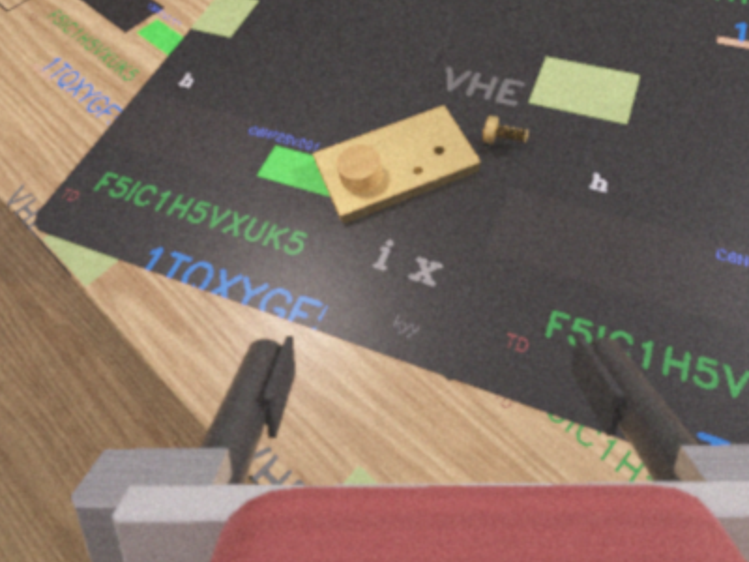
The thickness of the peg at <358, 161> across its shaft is 31 mm.
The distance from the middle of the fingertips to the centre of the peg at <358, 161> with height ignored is 208 mm.
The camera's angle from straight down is 28 degrees.
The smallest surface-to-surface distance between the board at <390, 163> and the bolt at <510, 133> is 13 mm.
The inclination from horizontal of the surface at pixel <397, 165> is 0 degrees.
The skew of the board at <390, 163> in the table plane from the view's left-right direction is 21 degrees.
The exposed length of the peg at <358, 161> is 16 mm.
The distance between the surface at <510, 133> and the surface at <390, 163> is 91 mm.
